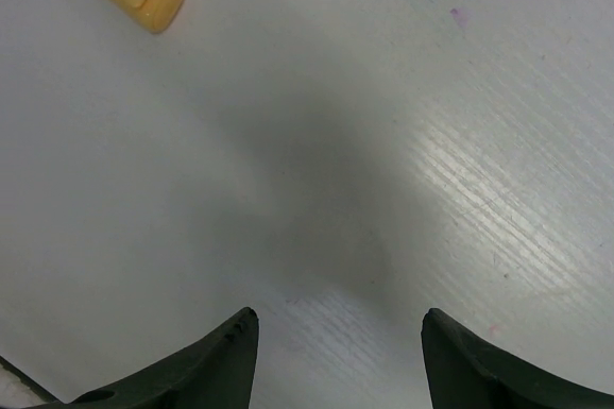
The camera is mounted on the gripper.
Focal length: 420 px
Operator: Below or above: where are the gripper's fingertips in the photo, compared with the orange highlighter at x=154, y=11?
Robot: below
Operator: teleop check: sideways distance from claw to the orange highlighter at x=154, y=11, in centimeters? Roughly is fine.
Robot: 7 cm left
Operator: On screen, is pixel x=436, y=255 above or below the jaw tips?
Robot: above
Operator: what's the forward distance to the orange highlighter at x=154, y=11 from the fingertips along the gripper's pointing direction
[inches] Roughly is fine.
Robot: 4 in
